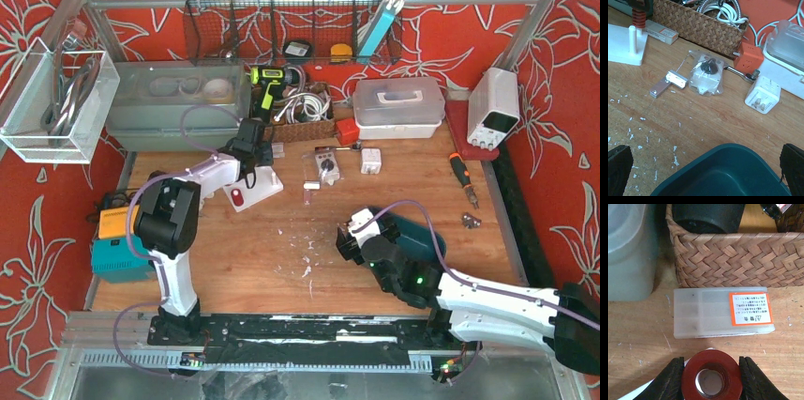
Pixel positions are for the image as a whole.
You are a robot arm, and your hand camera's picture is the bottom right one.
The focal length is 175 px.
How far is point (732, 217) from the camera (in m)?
0.11
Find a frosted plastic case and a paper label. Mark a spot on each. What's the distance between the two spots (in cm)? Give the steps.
Frosted plastic case: pixel (699, 314), depth ≈ 16.6 cm
Paper label: pixel (747, 309), depth ≈ 17.2 cm
Gap in the image plane ≈ 4.7 cm
Depth gap = 17.2 − 16.6 = 0.6 cm
Distance = √(gap in the image plane² + depth gap²) = √(4.7² + 0.6²) = 4.7 cm
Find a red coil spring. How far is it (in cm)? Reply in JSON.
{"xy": [711, 361], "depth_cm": 8.9}
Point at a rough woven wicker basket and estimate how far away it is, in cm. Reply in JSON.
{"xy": [752, 258], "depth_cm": 13.7}
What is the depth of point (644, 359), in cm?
16.4
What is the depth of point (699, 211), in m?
0.10
